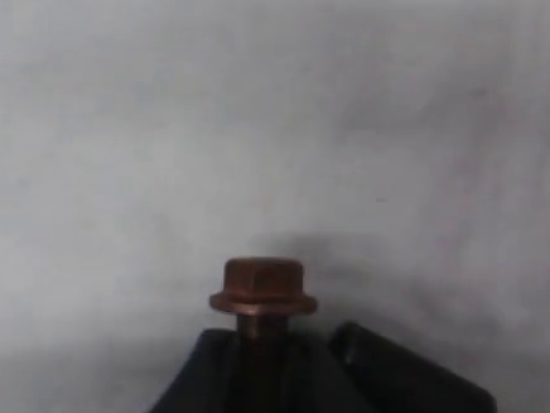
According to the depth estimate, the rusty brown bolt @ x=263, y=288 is 10.9 cm from the camera.
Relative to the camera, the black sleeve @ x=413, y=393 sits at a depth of 11.8 cm.
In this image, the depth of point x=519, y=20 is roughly 12.8 cm.
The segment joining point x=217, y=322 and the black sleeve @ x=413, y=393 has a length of 4.2 cm.
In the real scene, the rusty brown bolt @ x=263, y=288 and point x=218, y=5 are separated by 5.8 cm, point to point.
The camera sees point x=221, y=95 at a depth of 12.8 cm.
